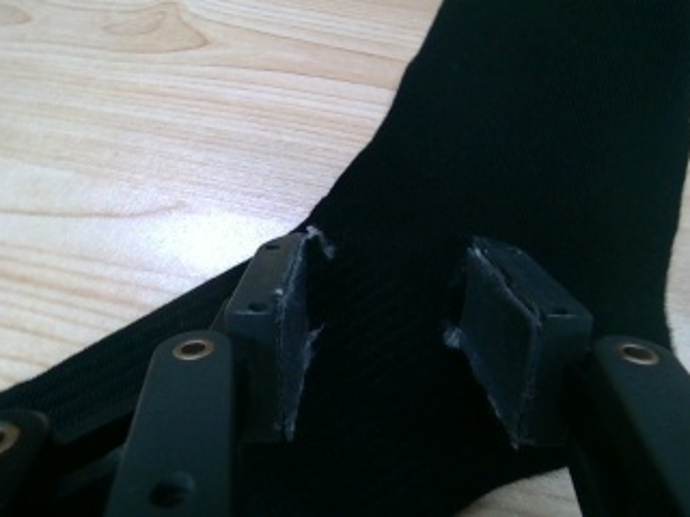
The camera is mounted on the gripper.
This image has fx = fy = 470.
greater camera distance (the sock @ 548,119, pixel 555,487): sock @ 548,119
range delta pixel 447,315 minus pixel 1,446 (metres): 0.043
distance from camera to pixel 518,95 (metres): 0.130
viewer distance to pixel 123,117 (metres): 0.144
